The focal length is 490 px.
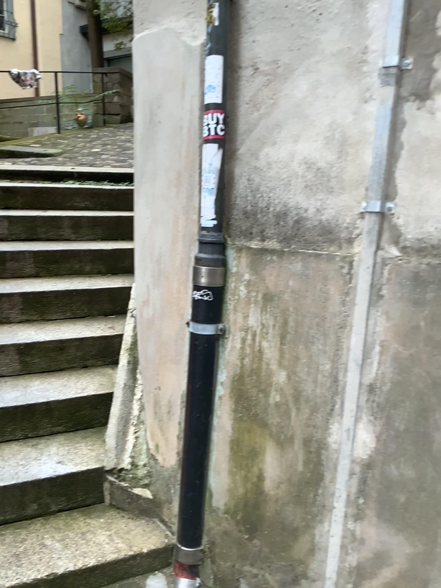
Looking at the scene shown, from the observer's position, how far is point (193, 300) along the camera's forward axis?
67.1 inches

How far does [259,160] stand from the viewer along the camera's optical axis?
5.40 feet

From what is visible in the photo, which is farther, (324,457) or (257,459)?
(257,459)

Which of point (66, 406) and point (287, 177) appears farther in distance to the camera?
point (66, 406)

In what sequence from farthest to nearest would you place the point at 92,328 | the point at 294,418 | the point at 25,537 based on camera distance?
the point at 92,328 → the point at 25,537 → the point at 294,418

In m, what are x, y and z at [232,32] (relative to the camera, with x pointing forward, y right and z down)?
(1.68, 0.04, -0.88)

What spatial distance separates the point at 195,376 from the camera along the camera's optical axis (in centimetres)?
174

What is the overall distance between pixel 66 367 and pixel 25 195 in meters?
1.61

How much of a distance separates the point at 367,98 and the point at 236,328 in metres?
0.83

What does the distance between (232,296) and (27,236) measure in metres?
2.04

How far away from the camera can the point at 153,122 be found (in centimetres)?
189

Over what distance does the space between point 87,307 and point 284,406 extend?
1635mm

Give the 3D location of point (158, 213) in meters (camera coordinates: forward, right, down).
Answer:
(1.90, -0.24, -0.29)

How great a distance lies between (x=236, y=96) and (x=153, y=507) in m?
1.61

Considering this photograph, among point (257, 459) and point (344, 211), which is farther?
point (257, 459)

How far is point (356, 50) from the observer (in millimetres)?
1433

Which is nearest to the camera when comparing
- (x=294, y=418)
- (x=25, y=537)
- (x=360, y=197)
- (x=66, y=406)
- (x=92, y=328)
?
(x=360, y=197)

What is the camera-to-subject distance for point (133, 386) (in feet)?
7.47

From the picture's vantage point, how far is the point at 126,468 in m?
2.07

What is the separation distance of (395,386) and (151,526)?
1.17 m

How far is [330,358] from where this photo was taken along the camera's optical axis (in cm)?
149

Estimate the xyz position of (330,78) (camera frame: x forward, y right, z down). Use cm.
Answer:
(149, 34, -64)

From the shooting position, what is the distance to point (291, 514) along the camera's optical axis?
5.23 feet
